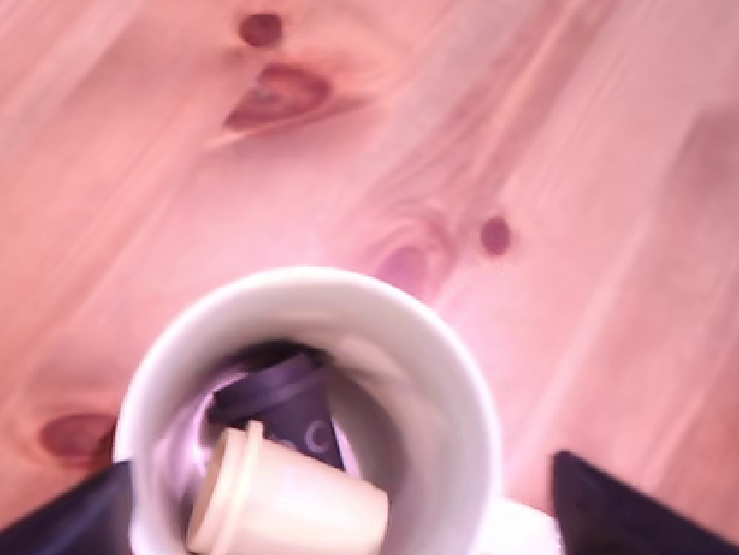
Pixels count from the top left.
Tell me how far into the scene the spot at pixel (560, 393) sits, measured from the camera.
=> Around 10.2in.
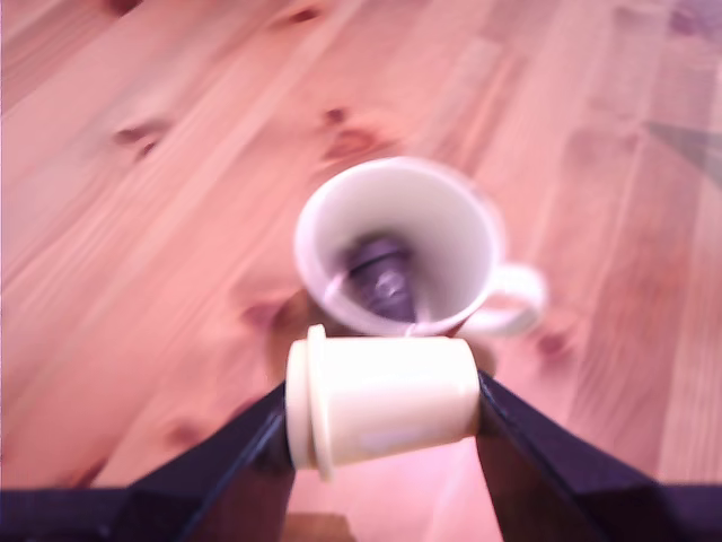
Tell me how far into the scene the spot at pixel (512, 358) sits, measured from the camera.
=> Around 10.5in.
